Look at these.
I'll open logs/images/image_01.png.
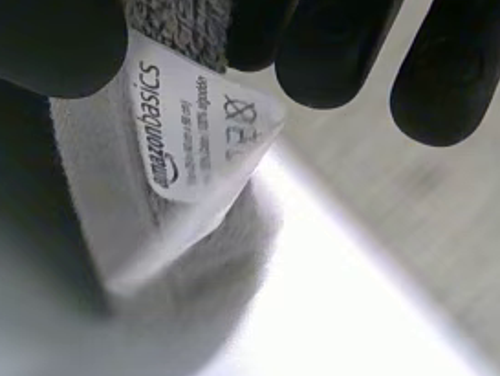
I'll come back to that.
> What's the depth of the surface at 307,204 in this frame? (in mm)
574 millimeters.
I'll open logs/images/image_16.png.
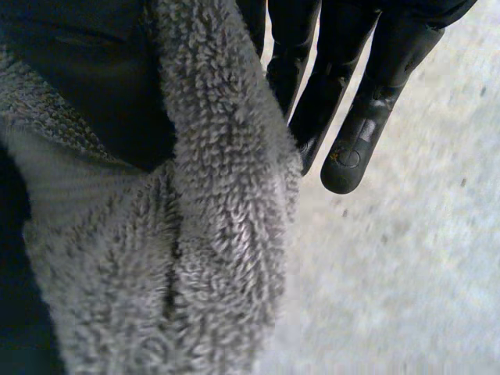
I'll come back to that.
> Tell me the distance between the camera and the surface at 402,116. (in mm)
458 millimeters.
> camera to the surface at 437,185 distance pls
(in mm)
463 millimeters.
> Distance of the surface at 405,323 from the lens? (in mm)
494 millimeters.
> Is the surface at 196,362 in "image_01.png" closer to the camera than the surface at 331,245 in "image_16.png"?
Yes.
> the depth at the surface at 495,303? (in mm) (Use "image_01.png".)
569 millimeters.
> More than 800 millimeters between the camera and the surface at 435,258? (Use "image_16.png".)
No.
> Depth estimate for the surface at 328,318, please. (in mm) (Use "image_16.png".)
509 millimeters.
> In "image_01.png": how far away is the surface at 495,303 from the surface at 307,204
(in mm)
162 millimeters.
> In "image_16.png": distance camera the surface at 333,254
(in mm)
495 millimeters.
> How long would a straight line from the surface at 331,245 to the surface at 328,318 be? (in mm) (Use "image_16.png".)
126 millimeters.
